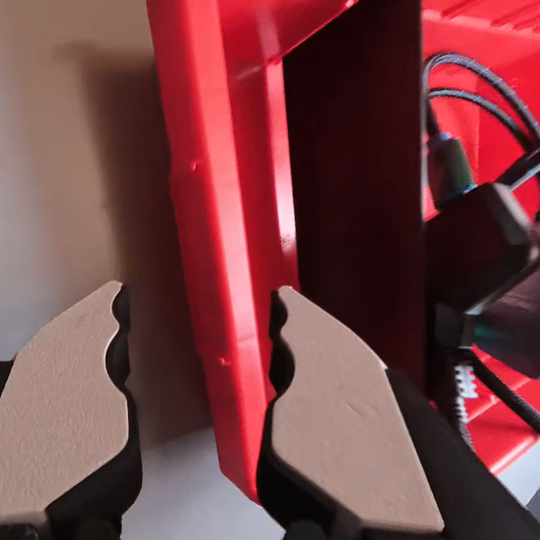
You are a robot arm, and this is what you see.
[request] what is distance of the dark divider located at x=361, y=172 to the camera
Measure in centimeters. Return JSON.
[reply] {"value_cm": 18.8}
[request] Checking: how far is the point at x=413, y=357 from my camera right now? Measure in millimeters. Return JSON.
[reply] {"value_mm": 178}
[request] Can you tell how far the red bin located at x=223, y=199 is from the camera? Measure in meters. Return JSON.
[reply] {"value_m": 0.148}
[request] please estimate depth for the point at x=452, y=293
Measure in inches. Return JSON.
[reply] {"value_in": 7.2}
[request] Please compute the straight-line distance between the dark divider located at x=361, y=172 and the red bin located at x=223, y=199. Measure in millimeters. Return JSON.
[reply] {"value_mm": 71}
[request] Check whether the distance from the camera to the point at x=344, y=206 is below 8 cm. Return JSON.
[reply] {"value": false}
